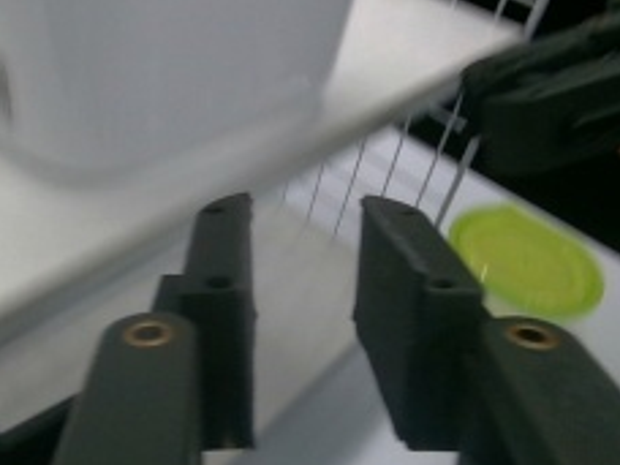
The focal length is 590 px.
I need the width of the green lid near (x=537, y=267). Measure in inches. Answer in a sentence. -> The true width of the green lid near (x=537, y=267) is 4.2 inches.
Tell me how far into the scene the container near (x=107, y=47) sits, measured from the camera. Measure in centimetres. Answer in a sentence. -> The camera is separated from the container near (x=107, y=47) by 13.5 centimetres.
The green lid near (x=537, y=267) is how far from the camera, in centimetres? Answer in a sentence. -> From the viewpoint of this photo, the green lid near (x=537, y=267) is 41.0 centimetres away.
